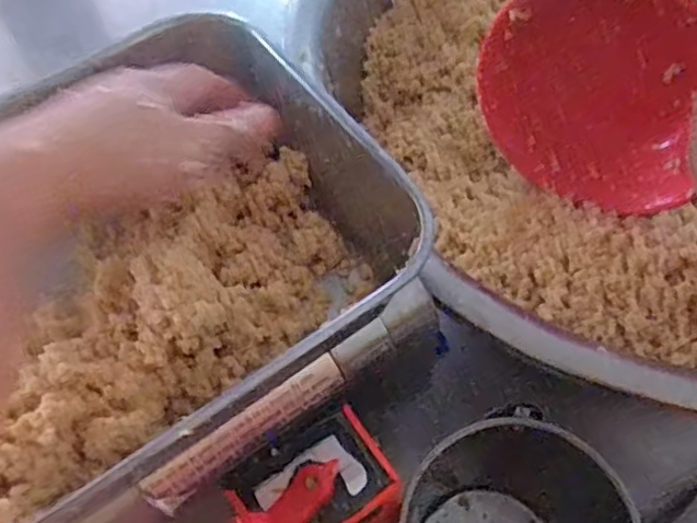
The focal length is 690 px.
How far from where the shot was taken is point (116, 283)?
1.103 ft

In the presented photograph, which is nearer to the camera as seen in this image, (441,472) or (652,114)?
(652,114)

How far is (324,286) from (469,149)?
261 millimetres

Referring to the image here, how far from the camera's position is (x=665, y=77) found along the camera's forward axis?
1.463 feet

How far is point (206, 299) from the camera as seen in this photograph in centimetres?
31.5

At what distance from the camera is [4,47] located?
2.930ft

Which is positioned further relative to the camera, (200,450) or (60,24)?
(60,24)

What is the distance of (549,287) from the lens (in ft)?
1.476

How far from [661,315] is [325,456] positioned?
22.4cm

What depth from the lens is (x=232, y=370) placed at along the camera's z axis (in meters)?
0.328

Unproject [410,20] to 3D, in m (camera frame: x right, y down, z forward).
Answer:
(0.060, -0.227, 0.658)

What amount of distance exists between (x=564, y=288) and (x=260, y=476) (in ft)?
0.745

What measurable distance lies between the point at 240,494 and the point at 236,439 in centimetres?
2.9

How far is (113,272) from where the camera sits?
0.336 meters

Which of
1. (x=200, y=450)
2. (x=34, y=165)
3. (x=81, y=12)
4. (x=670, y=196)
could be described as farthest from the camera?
(x=81, y=12)

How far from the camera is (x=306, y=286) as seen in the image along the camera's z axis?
0.357 m

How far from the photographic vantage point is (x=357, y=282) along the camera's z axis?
1.184 ft

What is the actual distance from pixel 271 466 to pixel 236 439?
0.084 ft

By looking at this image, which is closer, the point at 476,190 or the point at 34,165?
the point at 34,165

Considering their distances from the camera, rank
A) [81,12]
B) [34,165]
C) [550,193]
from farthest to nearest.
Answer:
[81,12], [550,193], [34,165]

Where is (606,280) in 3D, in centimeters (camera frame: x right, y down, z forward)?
(16.7, 1.2, 43.3)

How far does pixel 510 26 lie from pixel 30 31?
0.693 meters

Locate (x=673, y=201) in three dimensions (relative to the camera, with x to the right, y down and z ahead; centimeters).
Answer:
(22.1, -4.0, 45.5)
